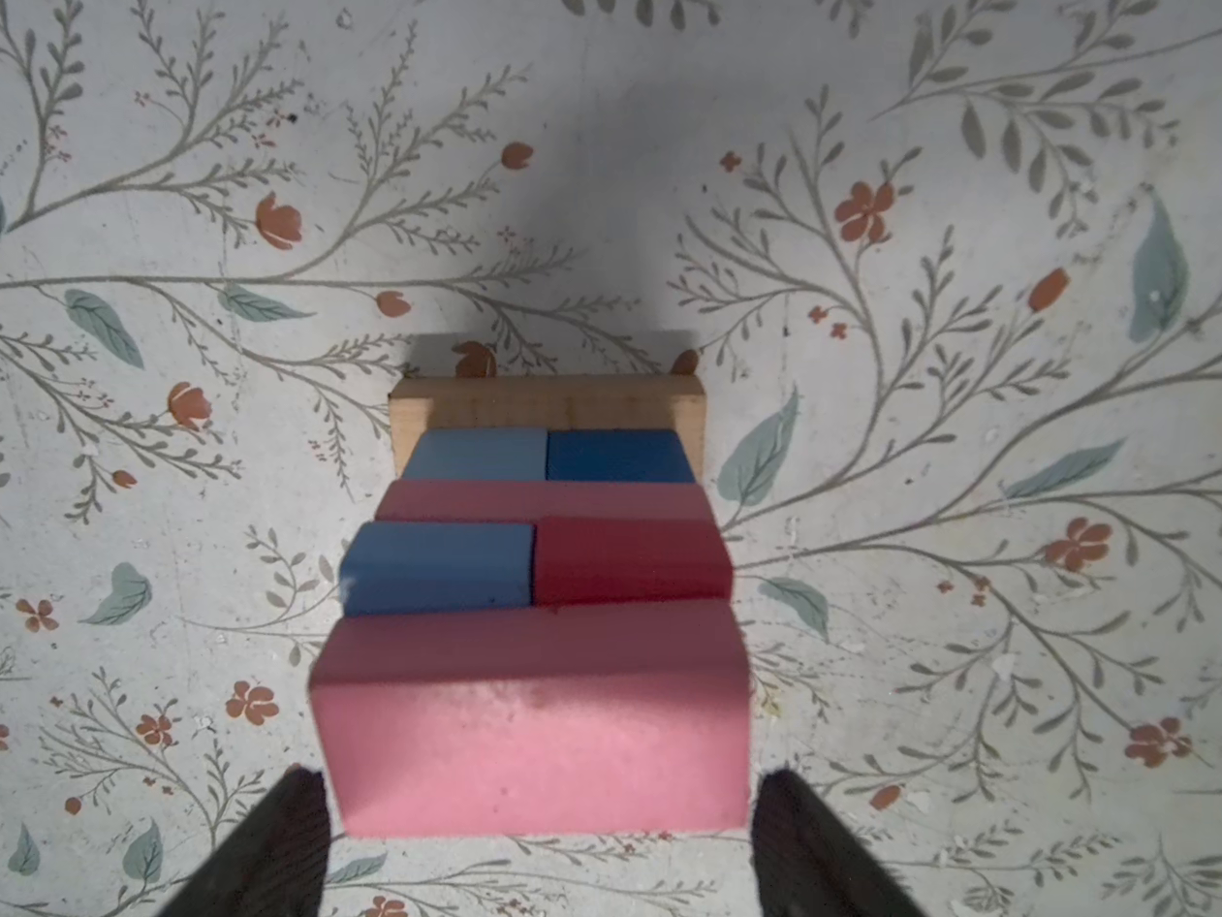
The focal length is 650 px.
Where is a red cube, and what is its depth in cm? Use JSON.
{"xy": [628, 560], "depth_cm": 9.9}
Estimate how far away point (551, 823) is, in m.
0.092
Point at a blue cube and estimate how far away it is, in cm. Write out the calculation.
Location: (437, 568)
Edge pixels: (340, 570), (532, 561)
Size in the image = √((532 − 340)² + (570 − 561)²) = 192 px
Actual size ≈ 3.0 cm
Distance from the camera = focal length × actual size / size in the image = 650 × 3.0 / 192 = 10.2 cm
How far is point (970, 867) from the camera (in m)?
0.219
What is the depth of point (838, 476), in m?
0.172
